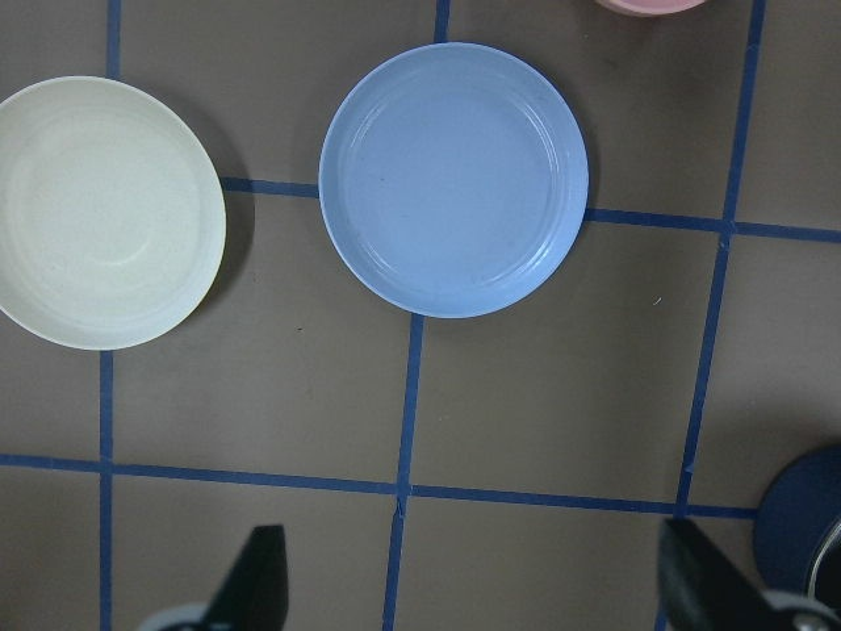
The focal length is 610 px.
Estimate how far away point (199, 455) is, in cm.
51.1
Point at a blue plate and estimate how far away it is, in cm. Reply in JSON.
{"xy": [454, 179], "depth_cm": 47.5}
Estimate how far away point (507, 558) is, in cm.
52.8
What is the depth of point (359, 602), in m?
0.533
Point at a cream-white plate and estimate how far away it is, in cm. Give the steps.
Position in the image: (97, 212)
Edge pixels: (113, 80), (113, 350)
Apparent span = 350 - 80 = 270 px
Physical span ≈ 20.0 cm
Distance from the camera = focal length · physical span / apparent span = 610 · 20.0 / 270 = 45.2 cm
